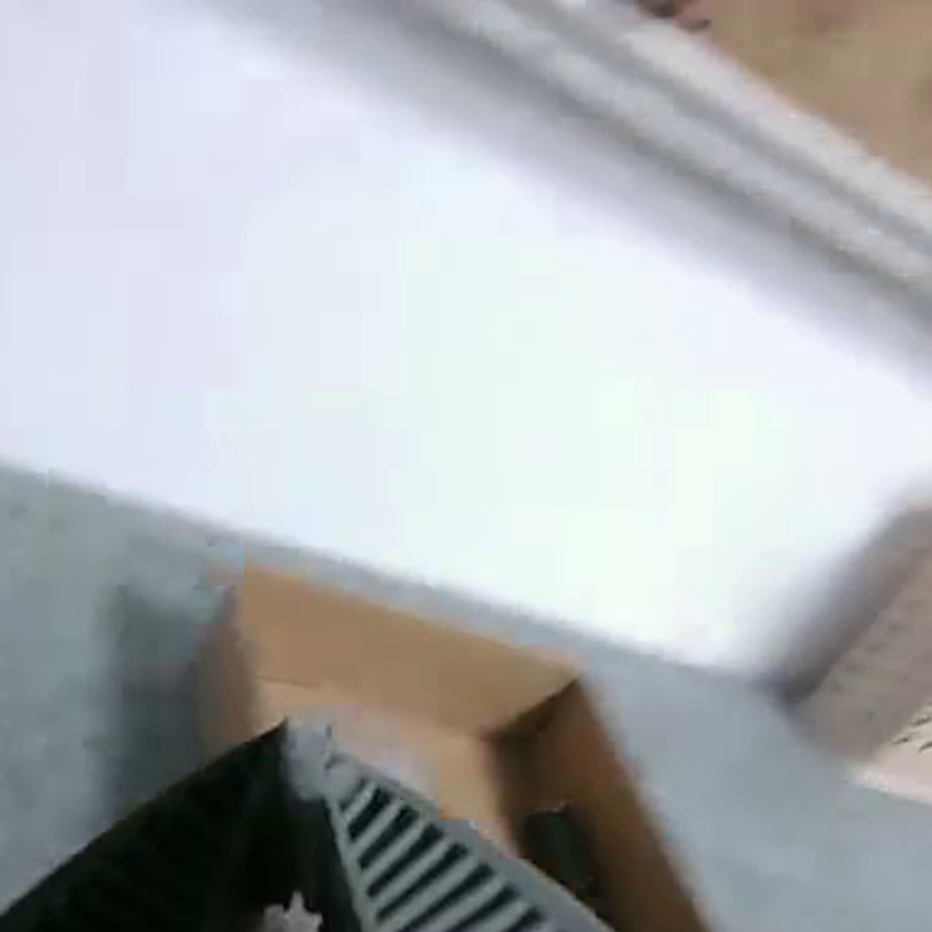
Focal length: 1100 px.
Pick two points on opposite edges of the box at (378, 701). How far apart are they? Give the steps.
True size ~ 17.5 cm
Edge pixels: (220, 619), (666, 851)
Size in pixels = sqrt((666 - 220)**2 + (851 - 619)**2) = 503 px
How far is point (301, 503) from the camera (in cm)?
51.3
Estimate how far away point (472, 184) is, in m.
0.44
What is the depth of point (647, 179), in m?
0.45
